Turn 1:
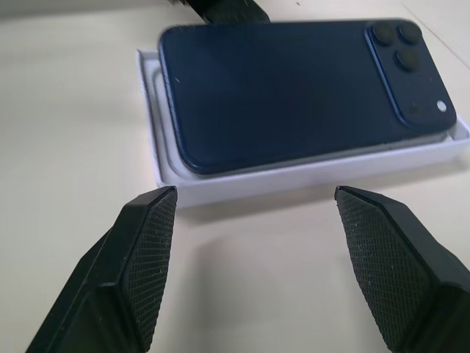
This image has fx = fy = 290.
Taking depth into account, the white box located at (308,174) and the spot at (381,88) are 0.068 m apart.
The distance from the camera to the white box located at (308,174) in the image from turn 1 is 0.143 m.
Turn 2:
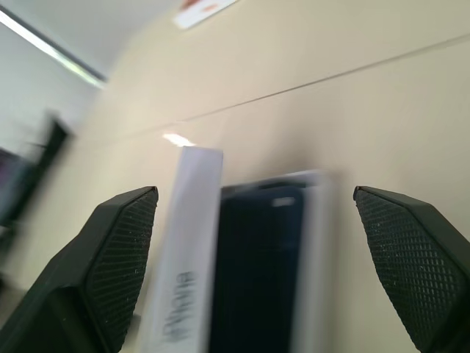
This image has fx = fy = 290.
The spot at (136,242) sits 0.080 m from the camera.
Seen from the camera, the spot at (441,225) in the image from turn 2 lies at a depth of 0.067 m.
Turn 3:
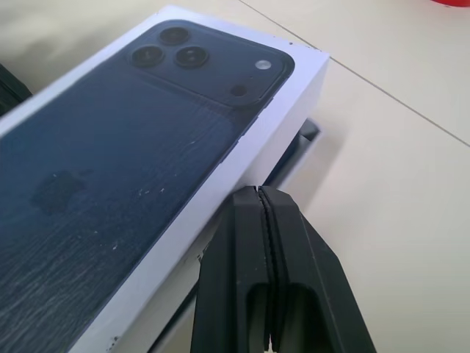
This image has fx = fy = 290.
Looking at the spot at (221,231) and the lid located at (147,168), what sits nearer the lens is the spot at (221,231).
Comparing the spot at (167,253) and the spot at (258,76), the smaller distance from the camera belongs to the spot at (167,253).
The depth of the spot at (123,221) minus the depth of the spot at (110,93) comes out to -0.032 m.
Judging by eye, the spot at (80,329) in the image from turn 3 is 0.069 m from the camera.
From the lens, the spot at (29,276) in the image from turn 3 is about 0.077 m away.
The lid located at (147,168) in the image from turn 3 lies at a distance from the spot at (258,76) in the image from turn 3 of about 0.059 m.
